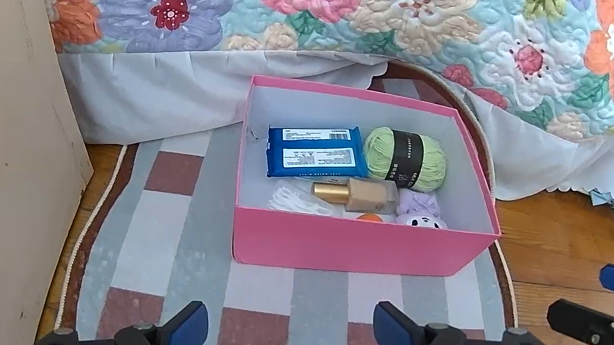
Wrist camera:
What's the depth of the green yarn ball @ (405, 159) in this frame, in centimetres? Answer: Around 44.4 cm.
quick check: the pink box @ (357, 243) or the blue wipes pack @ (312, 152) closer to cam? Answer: The pink box.
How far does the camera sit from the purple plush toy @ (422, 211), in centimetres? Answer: Around 44.1 cm.
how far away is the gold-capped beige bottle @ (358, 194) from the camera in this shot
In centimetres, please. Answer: Around 44.7 cm.
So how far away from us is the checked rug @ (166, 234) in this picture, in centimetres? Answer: Around 41.2 cm.
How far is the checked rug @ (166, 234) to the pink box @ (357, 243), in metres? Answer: Around 0.217 m.
